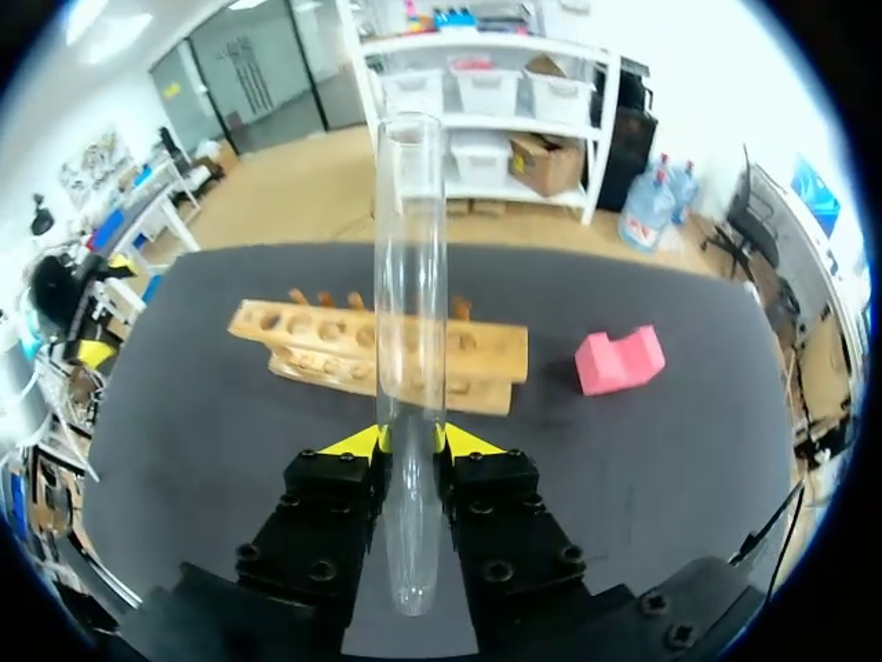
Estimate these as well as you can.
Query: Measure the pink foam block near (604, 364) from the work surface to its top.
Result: It's 4.0 cm tall.
